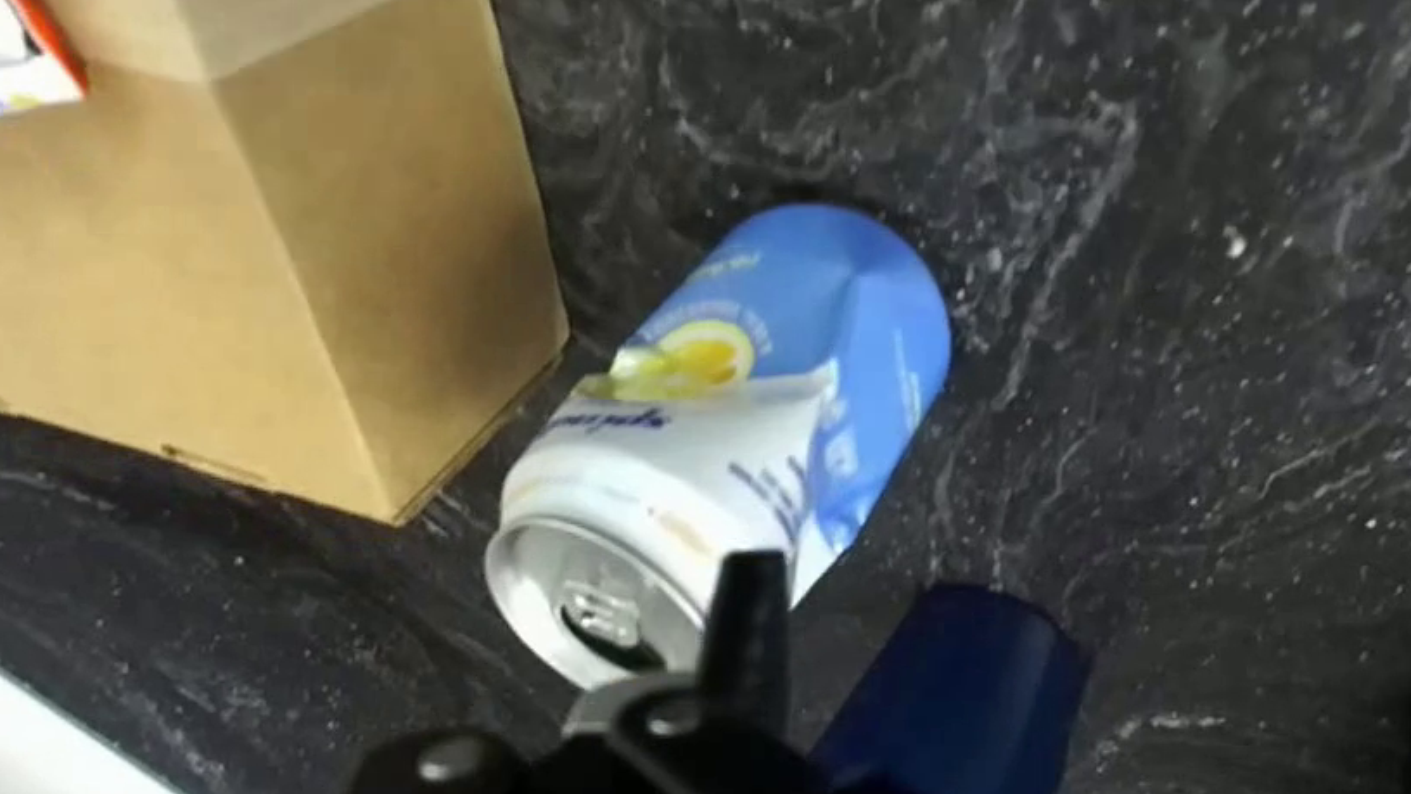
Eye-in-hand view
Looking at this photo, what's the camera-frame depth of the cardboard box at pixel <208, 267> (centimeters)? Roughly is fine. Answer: It's roughly 29 centimeters from the lens.
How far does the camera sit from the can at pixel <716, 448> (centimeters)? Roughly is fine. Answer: I'd say 24 centimeters.
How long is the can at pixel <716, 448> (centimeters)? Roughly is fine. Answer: around 12 centimeters
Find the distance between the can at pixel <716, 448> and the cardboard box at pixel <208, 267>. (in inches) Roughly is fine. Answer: About 5 inches apart.
